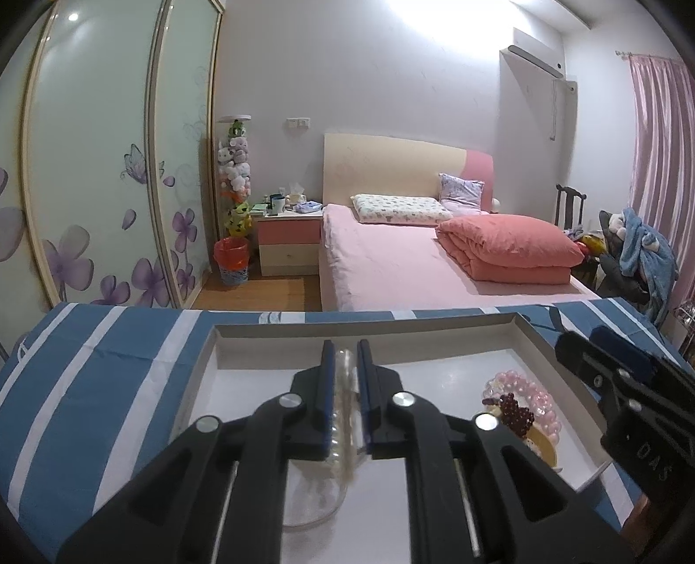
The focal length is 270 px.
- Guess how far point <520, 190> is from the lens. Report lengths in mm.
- About 2147 millimetres.
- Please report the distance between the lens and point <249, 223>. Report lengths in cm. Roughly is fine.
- Roughly 180 centimetres from the viewpoint.
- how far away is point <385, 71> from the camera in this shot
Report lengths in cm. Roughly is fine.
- It's 159 centimetres away.
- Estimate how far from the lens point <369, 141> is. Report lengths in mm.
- About 1807 millimetres.
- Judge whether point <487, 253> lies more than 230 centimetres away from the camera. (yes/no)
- No
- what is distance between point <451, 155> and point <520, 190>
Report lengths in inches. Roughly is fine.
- It's about 36 inches.
